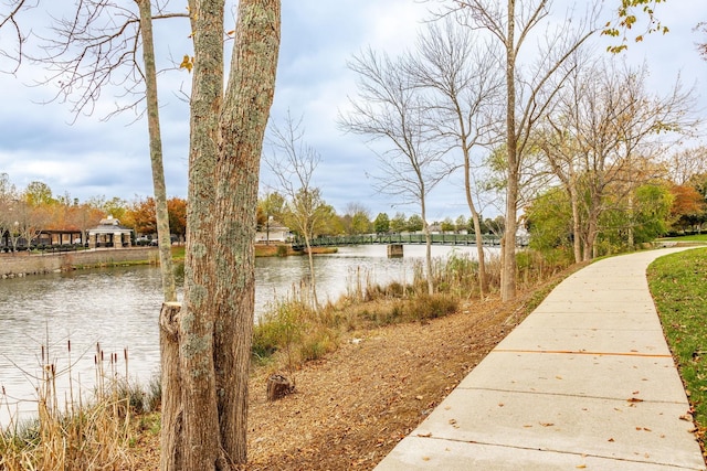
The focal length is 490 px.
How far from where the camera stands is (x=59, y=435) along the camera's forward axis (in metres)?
3.63

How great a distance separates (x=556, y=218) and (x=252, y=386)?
1488 centimetres

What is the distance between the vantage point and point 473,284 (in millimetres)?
15625

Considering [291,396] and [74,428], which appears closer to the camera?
[74,428]

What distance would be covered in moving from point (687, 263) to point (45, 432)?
11.0 metres

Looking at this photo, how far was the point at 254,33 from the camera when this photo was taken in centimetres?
311

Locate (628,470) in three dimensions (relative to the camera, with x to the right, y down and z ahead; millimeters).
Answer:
(1371, 1175, 2443)

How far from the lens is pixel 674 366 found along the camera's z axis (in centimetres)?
399

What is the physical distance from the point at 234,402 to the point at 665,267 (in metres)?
9.66

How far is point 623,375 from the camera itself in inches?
153

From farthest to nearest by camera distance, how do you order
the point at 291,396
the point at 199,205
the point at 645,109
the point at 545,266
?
the point at 545,266 → the point at 645,109 → the point at 291,396 → the point at 199,205

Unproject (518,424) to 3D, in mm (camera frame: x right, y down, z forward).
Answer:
(1042, 1192, 3086)

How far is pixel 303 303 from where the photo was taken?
11.8 meters

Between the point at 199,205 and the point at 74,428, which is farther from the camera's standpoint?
the point at 74,428

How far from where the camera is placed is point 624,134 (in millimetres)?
13844

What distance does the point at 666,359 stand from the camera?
419 centimetres

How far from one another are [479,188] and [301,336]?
25.8 feet

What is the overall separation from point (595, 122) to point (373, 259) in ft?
91.3

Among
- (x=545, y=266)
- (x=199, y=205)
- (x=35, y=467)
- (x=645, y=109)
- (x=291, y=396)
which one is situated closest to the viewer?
(x=199, y=205)

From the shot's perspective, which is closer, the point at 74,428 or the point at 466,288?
the point at 74,428

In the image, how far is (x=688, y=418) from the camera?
300 cm

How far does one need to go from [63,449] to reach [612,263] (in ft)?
42.3

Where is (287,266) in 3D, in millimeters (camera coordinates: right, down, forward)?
(-4951, 2330, 36844)
